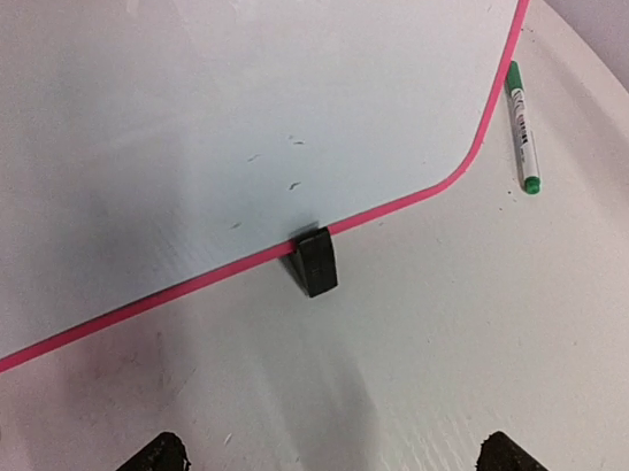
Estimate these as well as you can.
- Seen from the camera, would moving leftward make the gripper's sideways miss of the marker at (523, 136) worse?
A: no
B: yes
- B
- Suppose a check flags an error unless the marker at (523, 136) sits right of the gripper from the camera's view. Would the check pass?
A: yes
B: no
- A
